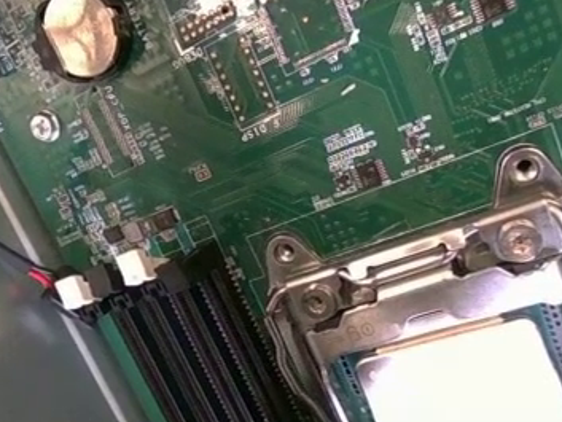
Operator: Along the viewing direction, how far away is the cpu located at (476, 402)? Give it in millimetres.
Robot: 142 millimetres.
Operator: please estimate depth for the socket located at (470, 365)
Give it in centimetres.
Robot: 14.0 centimetres.
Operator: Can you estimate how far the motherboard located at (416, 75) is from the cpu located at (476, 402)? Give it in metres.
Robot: 0.074 metres.
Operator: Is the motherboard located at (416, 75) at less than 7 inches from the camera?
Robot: Yes.
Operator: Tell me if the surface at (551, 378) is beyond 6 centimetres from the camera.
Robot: Yes.
